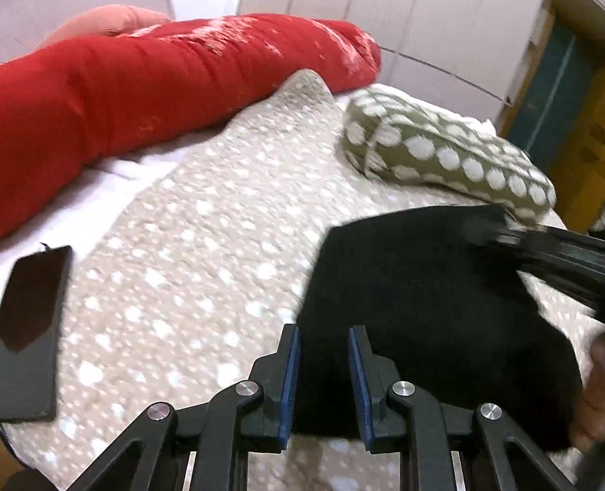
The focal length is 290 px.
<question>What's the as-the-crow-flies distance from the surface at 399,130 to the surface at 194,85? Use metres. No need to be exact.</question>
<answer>0.28</answer>
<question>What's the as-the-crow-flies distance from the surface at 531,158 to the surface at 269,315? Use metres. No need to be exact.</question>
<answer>3.54</answer>
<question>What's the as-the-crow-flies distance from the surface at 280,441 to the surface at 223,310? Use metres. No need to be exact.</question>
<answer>0.15</answer>
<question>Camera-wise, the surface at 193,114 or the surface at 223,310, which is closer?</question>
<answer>surface at 223,310</answer>
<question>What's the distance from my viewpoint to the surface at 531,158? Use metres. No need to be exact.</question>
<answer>2.41</answer>
